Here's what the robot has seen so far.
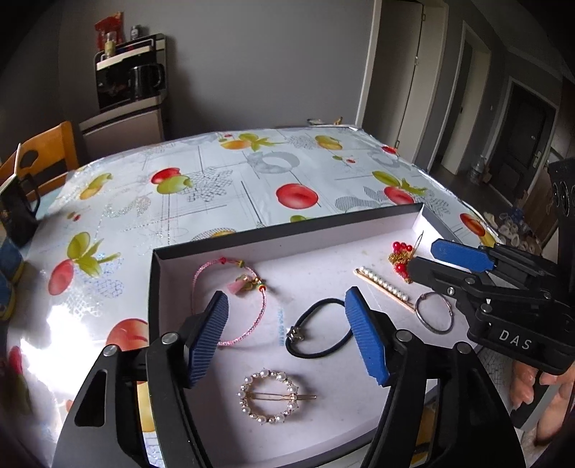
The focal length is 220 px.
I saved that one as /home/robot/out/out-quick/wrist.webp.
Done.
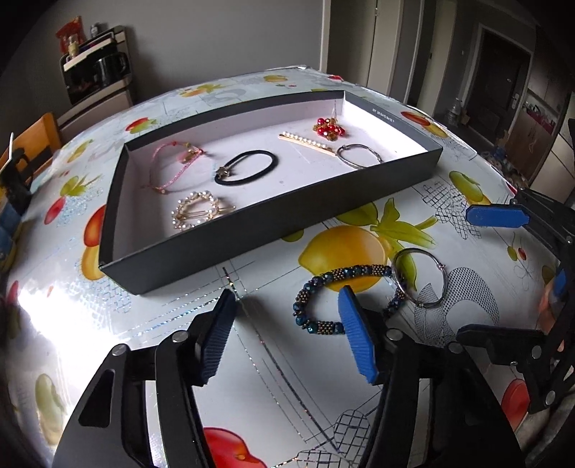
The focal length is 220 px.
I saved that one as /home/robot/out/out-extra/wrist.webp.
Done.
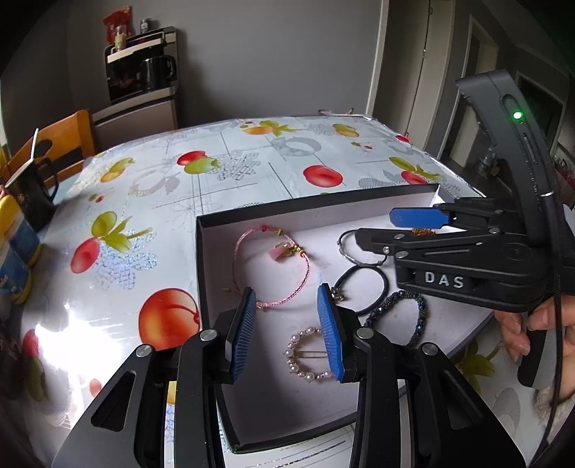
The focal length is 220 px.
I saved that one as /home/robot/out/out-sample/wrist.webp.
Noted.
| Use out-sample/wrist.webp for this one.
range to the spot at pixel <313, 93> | 120 cm |
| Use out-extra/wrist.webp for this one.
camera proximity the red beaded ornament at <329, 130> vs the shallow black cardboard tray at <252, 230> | The shallow black cardboard tray |
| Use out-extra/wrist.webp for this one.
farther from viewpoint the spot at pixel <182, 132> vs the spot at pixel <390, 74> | The spot at pixel <390, 74> |
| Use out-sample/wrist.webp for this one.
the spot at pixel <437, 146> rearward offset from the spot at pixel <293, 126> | 147 cm |
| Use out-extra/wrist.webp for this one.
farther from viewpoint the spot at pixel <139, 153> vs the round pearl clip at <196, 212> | The spot at pixel <139, 153> |
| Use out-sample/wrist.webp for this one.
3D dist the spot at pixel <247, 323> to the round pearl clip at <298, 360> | 7 cm |
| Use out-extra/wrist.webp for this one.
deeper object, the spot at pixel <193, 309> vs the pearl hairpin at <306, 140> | The pearl hairpin at <306, 140> |
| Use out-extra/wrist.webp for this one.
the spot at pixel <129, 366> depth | 5 cm |
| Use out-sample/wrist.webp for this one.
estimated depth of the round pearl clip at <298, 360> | 14 cm |
